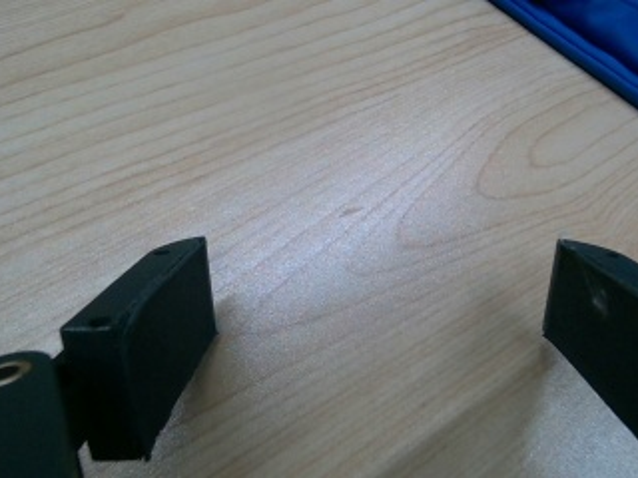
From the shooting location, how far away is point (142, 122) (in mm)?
134

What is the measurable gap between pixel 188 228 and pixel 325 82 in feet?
0.222

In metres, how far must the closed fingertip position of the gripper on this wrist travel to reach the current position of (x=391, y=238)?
0.010

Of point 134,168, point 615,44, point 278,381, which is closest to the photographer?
point 278,381

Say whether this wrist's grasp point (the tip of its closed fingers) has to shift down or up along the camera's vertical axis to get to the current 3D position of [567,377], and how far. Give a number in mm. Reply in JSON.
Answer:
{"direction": "down", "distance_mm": 25}

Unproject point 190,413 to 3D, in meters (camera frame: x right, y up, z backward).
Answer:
(-0.028, -0.038, -0.095)

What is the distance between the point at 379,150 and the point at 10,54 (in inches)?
5.02

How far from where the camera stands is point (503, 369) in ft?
0.324

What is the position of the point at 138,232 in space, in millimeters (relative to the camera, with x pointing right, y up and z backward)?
(-47, 2, -116)

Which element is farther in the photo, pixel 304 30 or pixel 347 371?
pixel 304 30

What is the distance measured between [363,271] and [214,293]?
0.124ft

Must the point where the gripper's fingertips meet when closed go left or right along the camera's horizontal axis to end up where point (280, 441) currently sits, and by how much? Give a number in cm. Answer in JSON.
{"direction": "left", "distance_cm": 2.3}

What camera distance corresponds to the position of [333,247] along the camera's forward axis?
114mm

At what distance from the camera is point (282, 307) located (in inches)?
4.18

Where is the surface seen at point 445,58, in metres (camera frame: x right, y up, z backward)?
(0.045, 0.064, -0.152)

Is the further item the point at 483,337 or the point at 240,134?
the point at 240,134

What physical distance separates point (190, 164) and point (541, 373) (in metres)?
0.108

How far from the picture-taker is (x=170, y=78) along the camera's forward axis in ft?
0.472

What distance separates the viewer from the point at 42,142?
130 millimetres

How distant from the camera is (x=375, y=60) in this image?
150 millimetres

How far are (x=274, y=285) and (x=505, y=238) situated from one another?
0.209 ft

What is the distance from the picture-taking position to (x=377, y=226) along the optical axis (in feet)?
0.386

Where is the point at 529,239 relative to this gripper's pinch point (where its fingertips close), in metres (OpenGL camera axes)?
(0.043, 0.007, -0.003)

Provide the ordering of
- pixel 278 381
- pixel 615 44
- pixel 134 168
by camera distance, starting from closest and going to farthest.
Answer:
1. pixel 278 381
2. pixel 134 168
3. pixel 615 44

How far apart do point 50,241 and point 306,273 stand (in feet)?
0.217

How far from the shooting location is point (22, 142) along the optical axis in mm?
130

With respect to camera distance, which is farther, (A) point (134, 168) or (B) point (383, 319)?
(A) point (134, 168)
